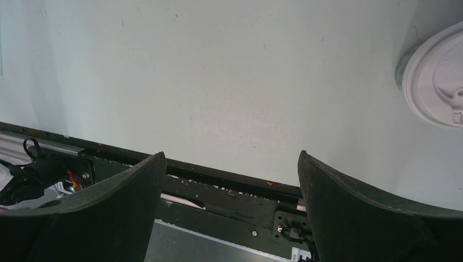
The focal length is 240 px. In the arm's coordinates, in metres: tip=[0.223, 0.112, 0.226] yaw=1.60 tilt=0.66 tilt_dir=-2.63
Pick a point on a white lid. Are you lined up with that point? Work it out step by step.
White lid: pixel (437, 82)
Going straight down, the gripper lands at: (282, 99)
Error right in the image ≈ 0.140 m
Error up in the image ≈ 0.041 m
Image right, in the arm's axes = (cos(yaw), sin(yaw)) = (cos(1.60), sin(1.60)) = (-0.029, 1.000)
Image up, in the arm's axes = (-sin(yaw), cos(yaw)) = (-1.000, -0.029)
Move = error right × image right + error up × image up = 0.140 × (-0.029, 1.000) + 0.041 × (-1.000, -0.029) = (-0.045, 0.139) m
New position = tip + move = (0.223, 0.112) + (-0.045, 0.139) = (0.178, 0.251) m
Length of the move = √((-0.045)² + 0.139²) = 0.146 m
Lined up (within 0.02 m)? 0.146 ≥ 0.02, so no
